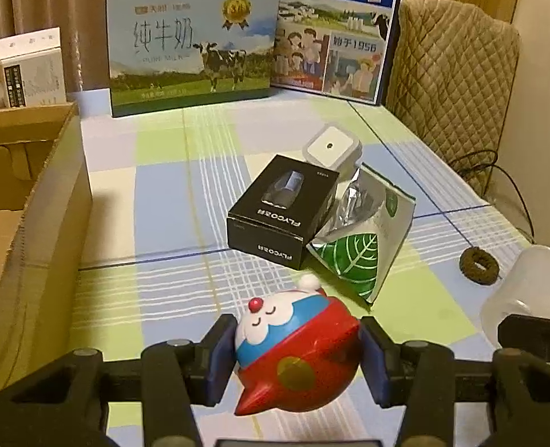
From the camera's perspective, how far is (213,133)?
0.62 metres

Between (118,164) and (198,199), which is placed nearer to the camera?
(198,199)

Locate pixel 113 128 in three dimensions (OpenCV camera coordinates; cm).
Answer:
(-24.9, -14.4, 61.2)

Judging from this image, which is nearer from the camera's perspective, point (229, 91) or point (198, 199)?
point (198, 199)

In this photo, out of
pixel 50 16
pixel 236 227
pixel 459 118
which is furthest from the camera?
pixel 50 16

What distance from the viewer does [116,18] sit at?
540 millimetres

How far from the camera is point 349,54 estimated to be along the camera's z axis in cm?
70.1

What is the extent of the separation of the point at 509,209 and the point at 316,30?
0.74 m

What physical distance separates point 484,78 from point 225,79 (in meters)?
0.64

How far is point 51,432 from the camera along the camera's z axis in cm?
5.9

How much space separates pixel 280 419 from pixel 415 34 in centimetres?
78.1

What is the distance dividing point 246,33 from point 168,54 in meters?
0.13

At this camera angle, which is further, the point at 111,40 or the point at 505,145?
the point at 505,145

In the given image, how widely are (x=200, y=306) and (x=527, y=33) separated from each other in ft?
3.34

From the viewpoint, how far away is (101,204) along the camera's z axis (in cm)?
47.4

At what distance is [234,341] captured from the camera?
0.13 meters

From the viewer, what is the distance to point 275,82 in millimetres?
765

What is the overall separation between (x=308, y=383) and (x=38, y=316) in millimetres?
223

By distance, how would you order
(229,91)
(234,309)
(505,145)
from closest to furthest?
(234,309) < (229,91) < (505,145)

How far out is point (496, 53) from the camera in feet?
2.88

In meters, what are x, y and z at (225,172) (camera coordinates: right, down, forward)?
(-0.063, -0.065, 0.543)

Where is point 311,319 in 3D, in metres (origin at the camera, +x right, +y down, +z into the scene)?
(0.011, 0.029, 0.129)

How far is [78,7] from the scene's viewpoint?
4.181 ft
